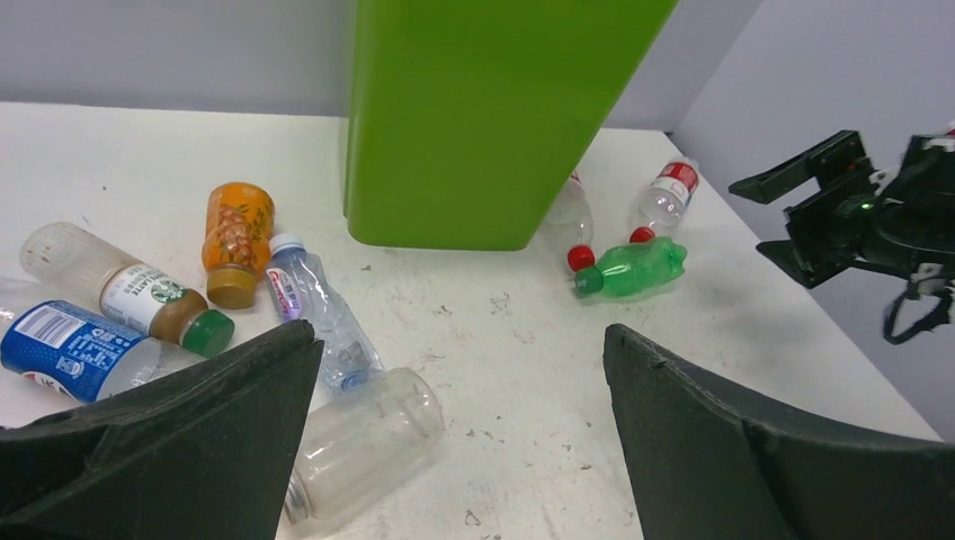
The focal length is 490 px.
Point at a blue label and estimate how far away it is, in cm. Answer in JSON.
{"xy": [64, 345], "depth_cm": 33.9}
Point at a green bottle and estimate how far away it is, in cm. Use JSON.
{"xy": [634, 267], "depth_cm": 58.4}
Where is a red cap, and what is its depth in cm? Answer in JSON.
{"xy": [581, 259], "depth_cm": 58.2}
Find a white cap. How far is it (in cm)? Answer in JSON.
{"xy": [283, 241], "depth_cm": 46.9}
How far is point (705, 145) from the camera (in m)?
0.930
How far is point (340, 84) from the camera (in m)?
0.666
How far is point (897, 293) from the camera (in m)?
0.676
